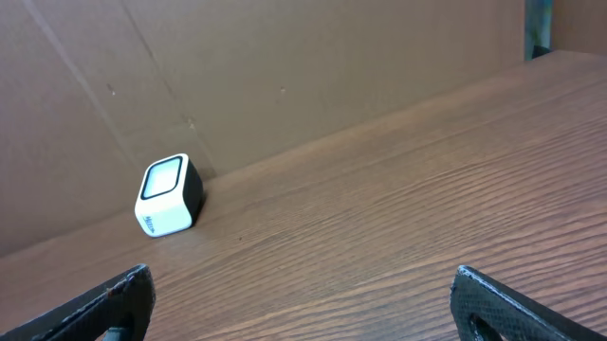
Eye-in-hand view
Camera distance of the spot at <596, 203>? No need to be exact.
about 29 centimeters
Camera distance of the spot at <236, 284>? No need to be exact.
about 36 centimeters
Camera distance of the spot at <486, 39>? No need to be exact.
about 58 centimeters
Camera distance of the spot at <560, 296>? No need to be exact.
about 23 centimeters
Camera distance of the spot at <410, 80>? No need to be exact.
about 61 centimeters
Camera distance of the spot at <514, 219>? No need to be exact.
about 31 centimeters
